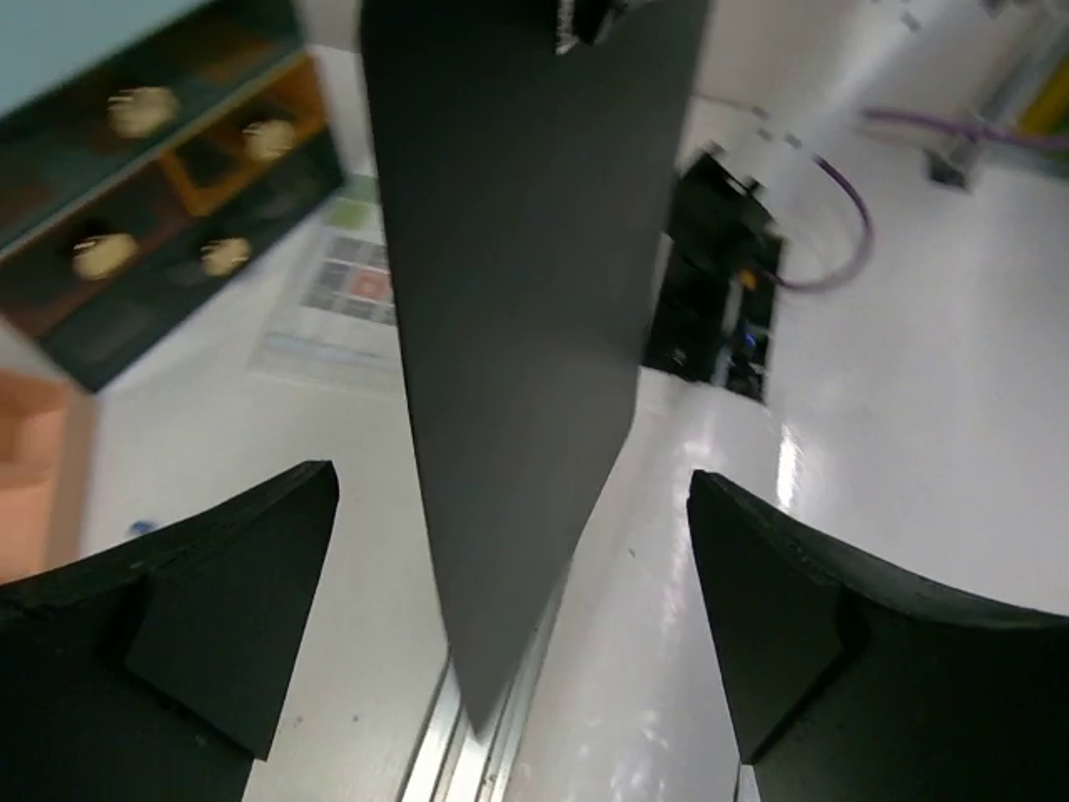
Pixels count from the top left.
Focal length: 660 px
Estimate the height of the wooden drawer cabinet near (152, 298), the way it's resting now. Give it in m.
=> 0.069 m.
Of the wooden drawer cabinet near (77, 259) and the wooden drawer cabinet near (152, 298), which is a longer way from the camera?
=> The wooden drawer cabinet near (152, 298).
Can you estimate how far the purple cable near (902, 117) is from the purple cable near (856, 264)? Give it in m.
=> 0.203 m.
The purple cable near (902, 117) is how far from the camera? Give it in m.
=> 0.724 m.
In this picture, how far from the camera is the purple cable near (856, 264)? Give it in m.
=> 0.667 m.
